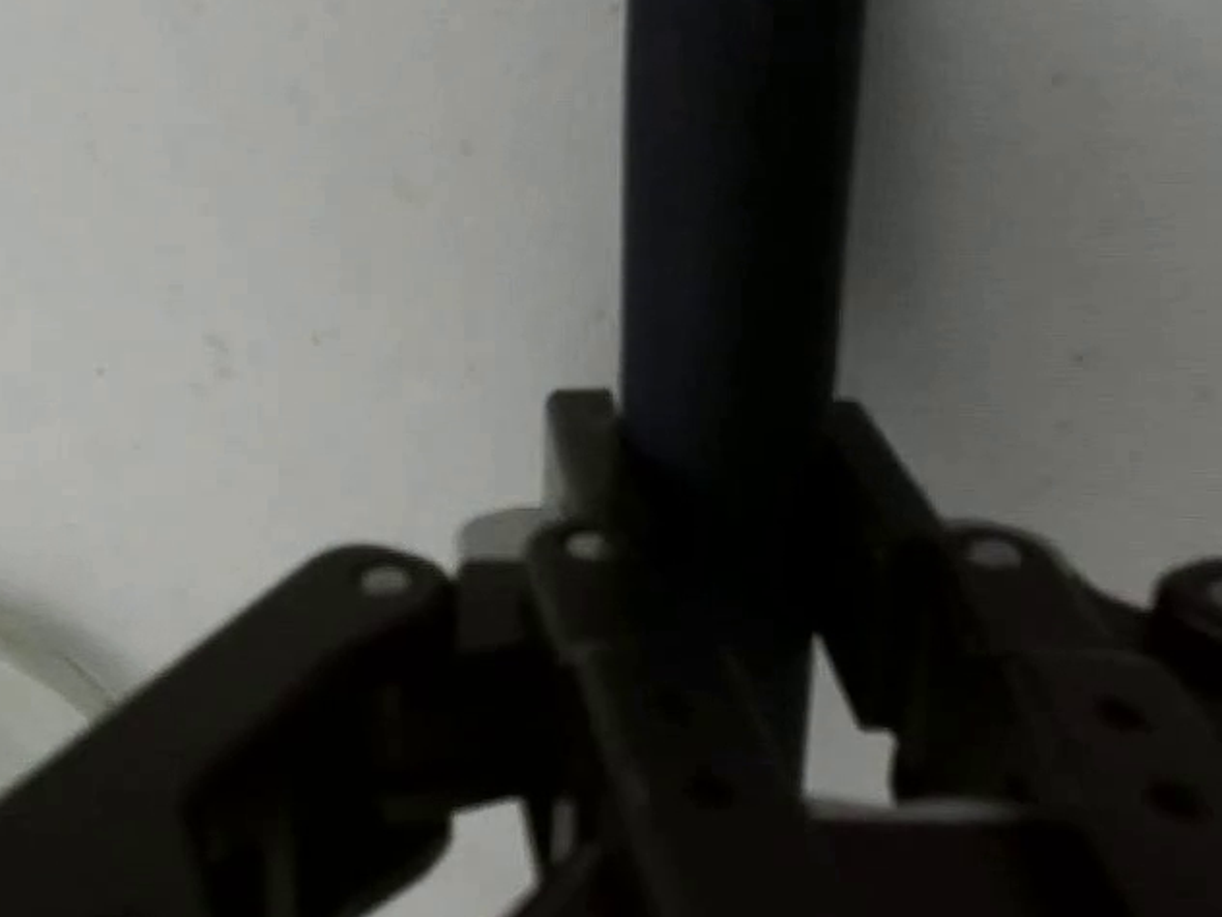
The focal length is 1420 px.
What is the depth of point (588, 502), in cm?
13.8
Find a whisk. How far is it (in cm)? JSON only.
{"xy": [741, 151], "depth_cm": 13.9}
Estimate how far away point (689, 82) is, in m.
0.139
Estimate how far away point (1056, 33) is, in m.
0.151
